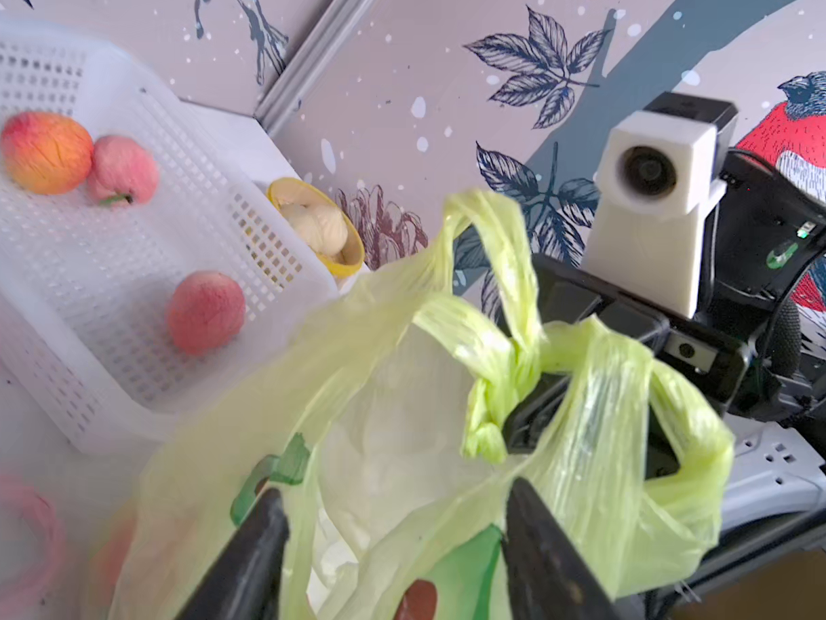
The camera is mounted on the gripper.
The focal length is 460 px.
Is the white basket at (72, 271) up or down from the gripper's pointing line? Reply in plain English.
To aim directly at the white basket at (72, 271), the end effector must shift, in its own frame, down.

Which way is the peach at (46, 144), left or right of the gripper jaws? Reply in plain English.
For alignment with the peach at (46, 144), the direction of travel is left.

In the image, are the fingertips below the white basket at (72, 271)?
Yes.

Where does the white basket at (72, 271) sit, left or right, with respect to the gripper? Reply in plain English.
To center on the white basket, the arm must translate left.

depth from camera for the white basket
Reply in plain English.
The depth at the white basket is 383 mm.

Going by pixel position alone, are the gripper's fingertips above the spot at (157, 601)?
Yes.

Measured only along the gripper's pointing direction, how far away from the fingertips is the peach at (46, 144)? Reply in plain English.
Ignoring sideways offset, the peach at (46, 144) is ahead of the fingertips along the gripper's axis by 310 mm.

